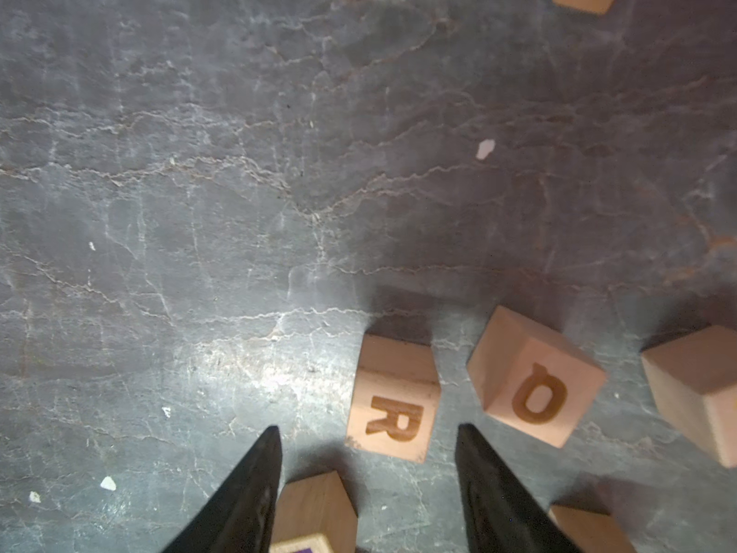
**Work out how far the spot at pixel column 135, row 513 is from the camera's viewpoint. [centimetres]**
roughly 17.1 centimetres

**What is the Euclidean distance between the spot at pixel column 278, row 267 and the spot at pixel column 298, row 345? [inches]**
roughly 1.3 inches

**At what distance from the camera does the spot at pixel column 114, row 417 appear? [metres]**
roughly 0.157 metres

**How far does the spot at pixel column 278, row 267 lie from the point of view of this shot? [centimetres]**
roughly 13.2 centimetres

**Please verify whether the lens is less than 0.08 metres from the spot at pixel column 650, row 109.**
no

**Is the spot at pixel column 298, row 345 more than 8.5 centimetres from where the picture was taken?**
yes

